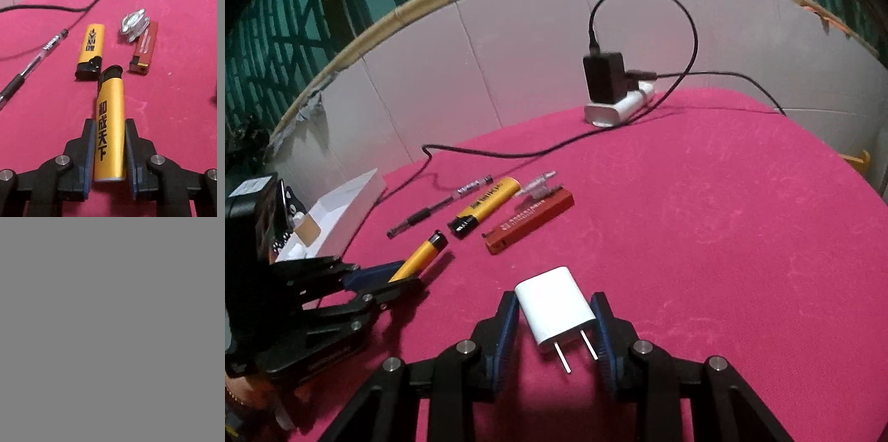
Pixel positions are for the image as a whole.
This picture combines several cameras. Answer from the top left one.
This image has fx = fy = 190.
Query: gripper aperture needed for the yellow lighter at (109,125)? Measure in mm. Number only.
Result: 19
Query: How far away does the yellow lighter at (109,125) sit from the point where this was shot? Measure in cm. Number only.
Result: 11.1
